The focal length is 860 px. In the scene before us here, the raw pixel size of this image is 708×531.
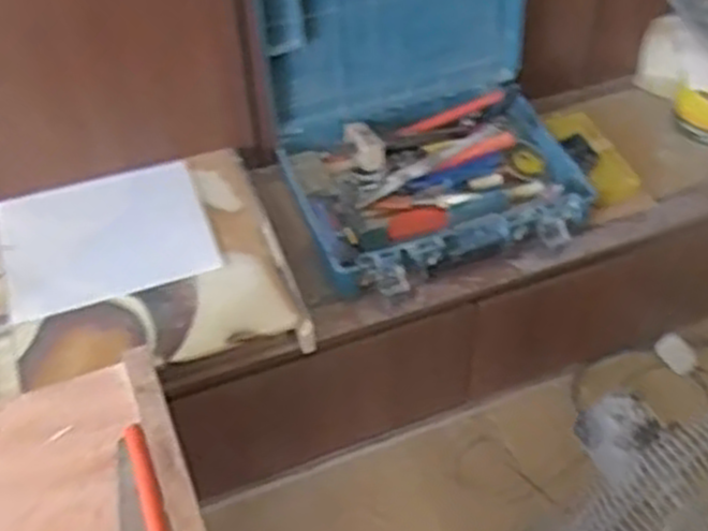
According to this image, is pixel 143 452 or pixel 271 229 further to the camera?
pixel 271 229

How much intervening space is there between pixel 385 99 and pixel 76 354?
0.69 m

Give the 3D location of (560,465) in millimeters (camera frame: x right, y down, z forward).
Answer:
(391, 378, 1600)

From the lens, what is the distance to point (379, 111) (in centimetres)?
157.0

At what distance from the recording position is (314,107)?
4.971ft

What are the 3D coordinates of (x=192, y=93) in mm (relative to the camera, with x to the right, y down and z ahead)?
(-267, -287, 1478)

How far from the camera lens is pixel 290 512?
59.43 inches

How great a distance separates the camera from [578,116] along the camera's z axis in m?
1.58

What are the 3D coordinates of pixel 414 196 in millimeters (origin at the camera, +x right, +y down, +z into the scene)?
(103, -116, 1451)

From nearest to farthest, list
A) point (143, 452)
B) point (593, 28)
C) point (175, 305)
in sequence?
point (143, 452), point (175, 305), point (593, 28)

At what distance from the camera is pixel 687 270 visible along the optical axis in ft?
5.38

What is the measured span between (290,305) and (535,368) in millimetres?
609

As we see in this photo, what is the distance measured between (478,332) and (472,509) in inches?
12.81

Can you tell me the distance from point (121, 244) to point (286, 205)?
0.27 m

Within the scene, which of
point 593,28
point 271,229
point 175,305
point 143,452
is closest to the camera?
point 143,452

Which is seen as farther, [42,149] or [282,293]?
[42,149]

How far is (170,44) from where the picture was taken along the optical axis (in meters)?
1.41

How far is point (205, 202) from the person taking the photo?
4.743 ft

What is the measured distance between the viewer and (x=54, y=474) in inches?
41.21

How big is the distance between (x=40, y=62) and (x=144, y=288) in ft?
1.24

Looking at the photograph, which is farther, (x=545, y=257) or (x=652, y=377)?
(x=652, y=377)

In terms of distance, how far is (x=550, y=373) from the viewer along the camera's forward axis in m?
1.73

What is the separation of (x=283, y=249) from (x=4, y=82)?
484 millimetres
